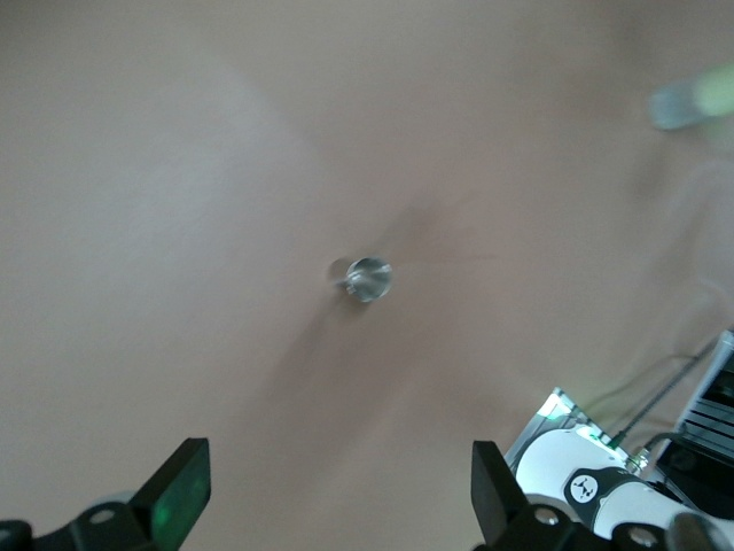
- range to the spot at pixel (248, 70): 53.2 cm
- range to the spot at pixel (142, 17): 49.5 cm
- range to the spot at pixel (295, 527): 58.3 cm
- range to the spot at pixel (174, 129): 51.2 cm
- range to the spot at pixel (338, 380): 59.1 cm
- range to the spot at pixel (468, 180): 63.2 cm
